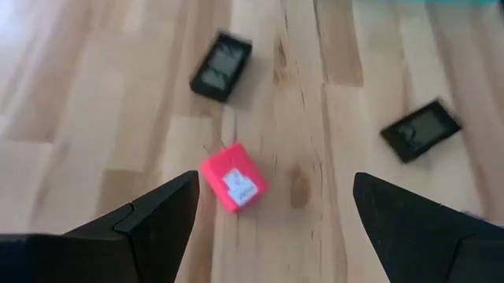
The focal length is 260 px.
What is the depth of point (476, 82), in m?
0.258
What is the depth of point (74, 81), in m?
0.218
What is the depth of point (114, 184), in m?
0.191
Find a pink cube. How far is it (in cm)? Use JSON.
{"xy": [235, 177], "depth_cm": 17.0}
